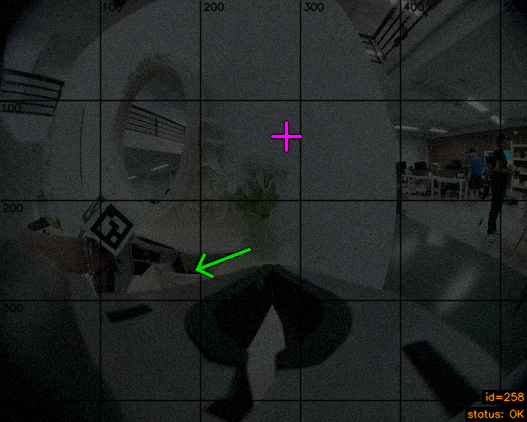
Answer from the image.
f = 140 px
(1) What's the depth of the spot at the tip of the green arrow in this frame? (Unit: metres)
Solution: 0.321 m
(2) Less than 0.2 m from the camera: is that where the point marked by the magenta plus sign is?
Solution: No
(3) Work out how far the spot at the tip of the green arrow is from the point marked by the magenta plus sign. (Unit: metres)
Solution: 0.450 m
